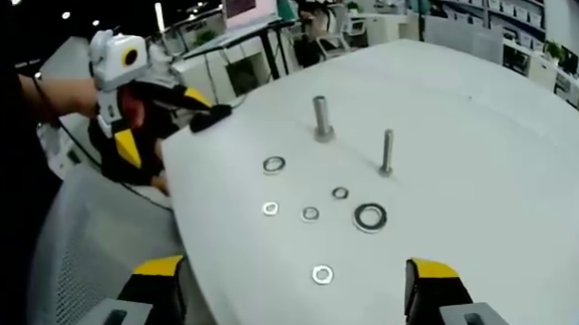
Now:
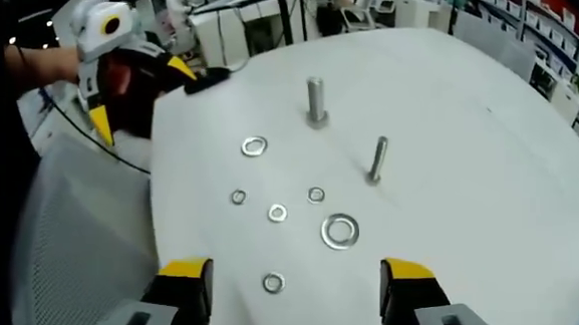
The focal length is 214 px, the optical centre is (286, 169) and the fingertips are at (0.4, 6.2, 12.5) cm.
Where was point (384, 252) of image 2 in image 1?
[410, 239]
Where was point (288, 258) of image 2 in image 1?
[330, 249]
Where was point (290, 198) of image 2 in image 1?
[318, 200]
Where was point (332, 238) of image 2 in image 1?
[364, 224]
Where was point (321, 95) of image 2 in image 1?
[326, 112]
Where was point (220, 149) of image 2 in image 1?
[241, 173]
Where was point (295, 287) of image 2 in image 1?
[340, 276]
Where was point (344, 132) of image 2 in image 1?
[351, 140]
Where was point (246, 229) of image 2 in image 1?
[283, 232]
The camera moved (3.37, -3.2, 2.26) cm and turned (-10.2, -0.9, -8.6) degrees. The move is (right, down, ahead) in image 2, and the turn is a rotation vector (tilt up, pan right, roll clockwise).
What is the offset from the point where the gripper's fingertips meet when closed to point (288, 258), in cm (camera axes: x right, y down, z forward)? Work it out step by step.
Same point in image 1: (330, 249)
Lens distortion: small
Without the rotation = (330, 249) rotated by (10.2, 0.9, 8.6) degrees = (322, 214)
Disparity in y = 214 - 258 = -44 px
Pixels from centre = 214 - 169 = 45 px
Depth = (focal length * move down - pixels from centre * move ahead) / disparity = (214 * (-3.2) - 45 * 2.26) / (-44) = (-684.8 - 101.7) / (-44) = -786.5 / (-44) = 17.9 cm
Right of the camera ~ 0.2 cm
Down from the camera ~ 7.9 cm
From the fingertips = (right, down, depth) - fingertips = (0.2, 7.9, 17.9) - (0.4, 6.2, 12.5) = (-0.2, 1.7, 5.4) cm
Between the fingers? no
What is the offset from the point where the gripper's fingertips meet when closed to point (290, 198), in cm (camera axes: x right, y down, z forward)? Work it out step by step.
Same point in image 1: (318, 200)
Lens distortion: small
Without the rotation = (318, 200) rotated by (10.2, 0.9, 8.6) degrees = (319, 166)
Disparity in y = 166 - 198 = -32 px
Pixels from centre = 166 - 169 = -3 px
Depth = (focal length * move down - pixels from centre * move ahead) / disparity = (214 * (-3.2) - (-3) * 2.26) / (-32) = (-684.8 - (-6.78)) / (-32) = -678.02 / (-32) = 21.2 cm
Right of the camera = (x - centre x) * depth / focal length = (290 - 286) * 21.2 / 214 = 0.4 cm
Down from the camera = (y - centre y) * depth / focal length = (198 - 169) * 21.2 / 214 = 2.9 cm
From the fingertips = (right, down, depth) - fingertips = (0.4, 2.9, 21.2) - (0.4, 6.2, 12.5) = (0.0, -3.3, 8.7) cm
Between the fingers? no
